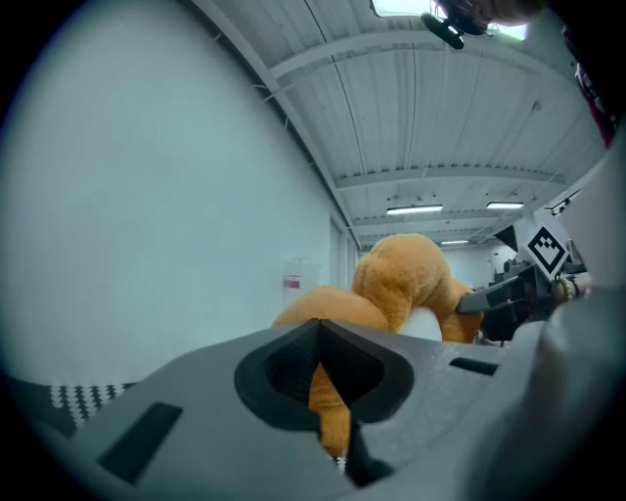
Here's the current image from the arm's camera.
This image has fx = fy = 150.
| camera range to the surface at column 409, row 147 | 1.59 meters. |
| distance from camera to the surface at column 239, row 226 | 0.83 meters. |
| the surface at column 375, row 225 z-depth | 3.90 meters. |
